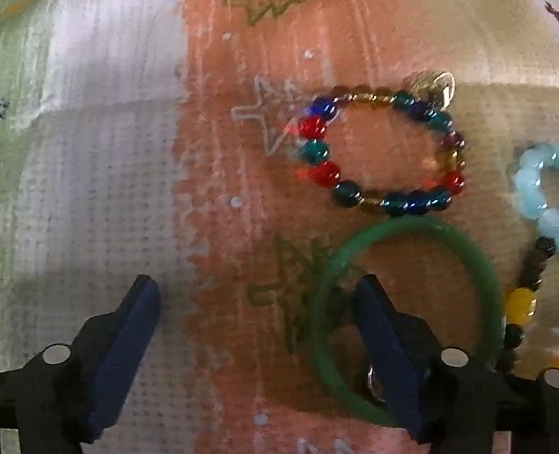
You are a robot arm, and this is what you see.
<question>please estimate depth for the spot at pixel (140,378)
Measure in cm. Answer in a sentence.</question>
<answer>It's 10.7 cm away.</answer>
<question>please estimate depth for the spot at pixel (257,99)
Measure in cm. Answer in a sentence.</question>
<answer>It's 13.9 cm away.</answer>
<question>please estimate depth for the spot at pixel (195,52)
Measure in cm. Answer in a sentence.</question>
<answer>It's 14.2 cm away.</answer>
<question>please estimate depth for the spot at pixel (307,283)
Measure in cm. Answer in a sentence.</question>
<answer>It's 12.2 cm away.</answer>
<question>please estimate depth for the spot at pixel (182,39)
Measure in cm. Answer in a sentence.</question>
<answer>It's 14.3 cm away.</answer>
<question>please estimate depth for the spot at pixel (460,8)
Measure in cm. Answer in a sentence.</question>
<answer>It's 16.0 cm away.</answer>
